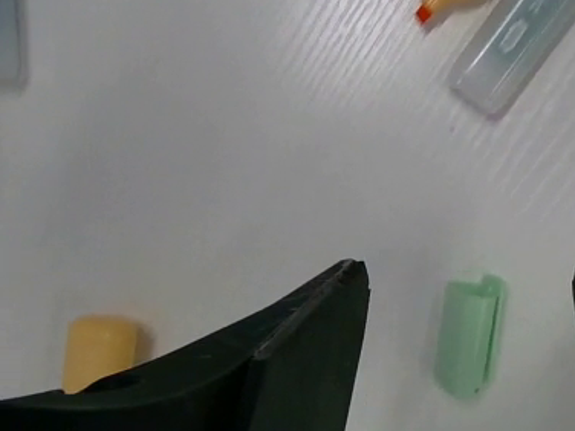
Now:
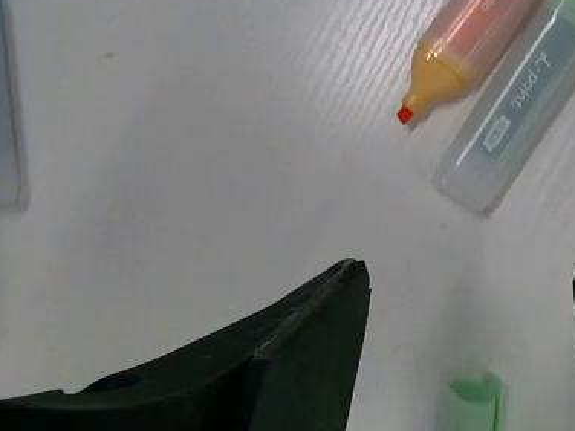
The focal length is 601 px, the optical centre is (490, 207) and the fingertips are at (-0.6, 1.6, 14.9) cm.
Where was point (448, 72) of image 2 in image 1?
out of view
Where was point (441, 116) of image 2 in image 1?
[458, 20]
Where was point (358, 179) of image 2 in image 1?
[371, 78]
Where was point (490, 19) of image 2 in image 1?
out of view
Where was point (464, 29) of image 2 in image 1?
out of view
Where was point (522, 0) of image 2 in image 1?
out of view
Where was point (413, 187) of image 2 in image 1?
[426, 89]
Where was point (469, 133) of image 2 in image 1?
[485, 37]
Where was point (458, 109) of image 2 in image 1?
[475, 13]
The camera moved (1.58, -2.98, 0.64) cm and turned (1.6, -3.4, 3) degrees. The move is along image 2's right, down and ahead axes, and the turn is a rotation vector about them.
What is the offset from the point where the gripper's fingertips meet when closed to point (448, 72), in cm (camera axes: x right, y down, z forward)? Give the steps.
Same point in image 1: out of view, so can't triangulate
Depth by eye ≈ 20.8 cm
Right of the camera = (x − centre x) × depth ÷ focal length = (448 − 490) × 20.8 ÷ 601 = -1.5 cm
Down from the camera = (y − centre y) × depth ÷ focal length = (72 − 207) × 20.8 ÷ 601 = -4.7 cm
Offset = (right, down, depth) − fingertips = (-1.5, -4.7, 20.8) − (-0.6, 1.6, 14.9) = (-0.9, -6.3, 5.9) cm
Between the fingers? no
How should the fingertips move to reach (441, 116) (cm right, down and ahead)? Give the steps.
Same point in image 1: (458, 20)
Lens distortion: small
Corrected for the turn = (458, 20) rotated by (-1.6, 3.4, -3) degrees = (485, 40)
Shift in y = 40 − 116 = -76 px
Pixels from centre = 40 − 207 = -167 px
Depth = (focal length × move down − pixels from centre × move ahead) ÷ shift = (601 × (-2.98) − (-167) × 0.64) ÷ (-76) = (-1790.98 − (-106.88)) ÷ (-76) = -1684.1 ÷ (-76) = 22.2 cm
Right of the camera = (x − centre x) × depth ÷ focal length = (441 − 490) × 22.2 ÷ 601 = -1.8 cm
Down from the camera = (y − centre y) × depth ÷ focal length = (116 − 207) × 22.2 ÷ 601 = -3.4 cm
Offset = (right, down, depth) − fingertips = (-1.8, -3.4, 22.2) − (-0.6, 1.6, 14.9) = (-1.2, -5.0, 7.3) cm
Between the fingers? no
